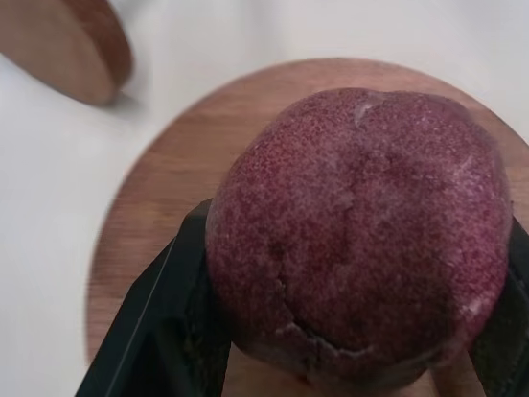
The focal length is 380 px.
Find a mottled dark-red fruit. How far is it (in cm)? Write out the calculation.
Location: (359, 233)
Endpoints: (206, 228), (507, 248)
Size in pixels = √((507 - 206)² + (248 - 228)²) = 302 px
True size ≈ 5.0 cm
Distance from the camera = focal length · true size / size in pixels = 380 · 5.0 / 302 = 6.3 cm
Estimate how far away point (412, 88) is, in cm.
13.4
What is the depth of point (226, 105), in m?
0.143
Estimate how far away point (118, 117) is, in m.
0.159
